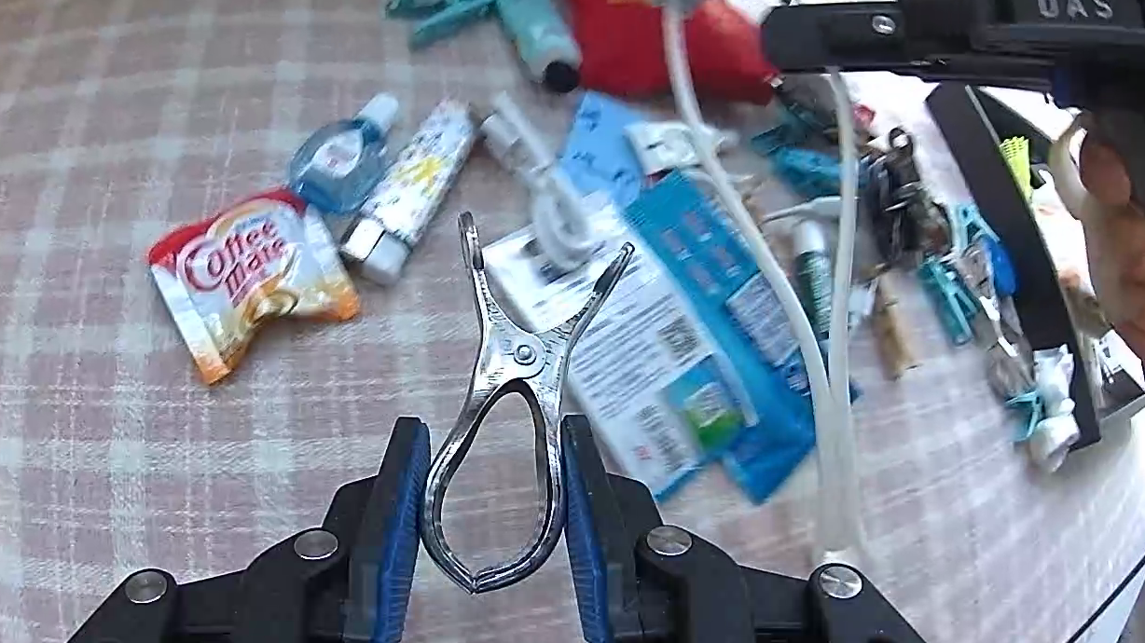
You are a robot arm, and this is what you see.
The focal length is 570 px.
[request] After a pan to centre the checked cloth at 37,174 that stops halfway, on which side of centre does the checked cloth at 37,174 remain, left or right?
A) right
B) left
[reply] B) left
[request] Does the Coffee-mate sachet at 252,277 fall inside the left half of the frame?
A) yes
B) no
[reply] A) yes
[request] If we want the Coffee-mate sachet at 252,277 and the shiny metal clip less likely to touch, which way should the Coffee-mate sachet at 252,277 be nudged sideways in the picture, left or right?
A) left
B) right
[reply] A) left
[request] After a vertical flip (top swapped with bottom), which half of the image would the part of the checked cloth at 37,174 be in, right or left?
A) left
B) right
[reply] A) left
